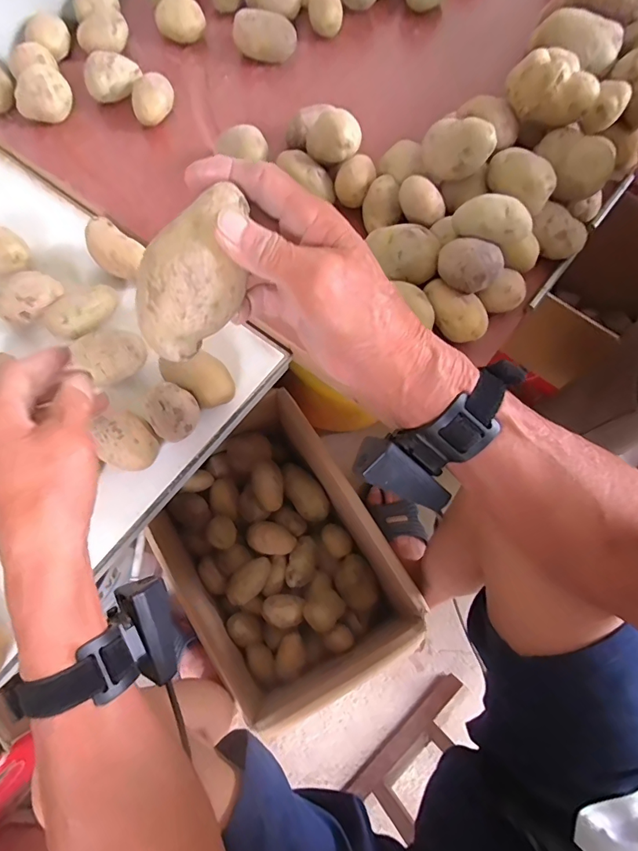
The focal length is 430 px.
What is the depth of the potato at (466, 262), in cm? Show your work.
Opposite edges: (437, 266), (504, 266)
True size ≈ 7.1 cm
Apparent size = 504 − 437 = 67 px
Distance = focal length × true size / apparent size = 430 × 7.1 / 67 = 45.6 cm
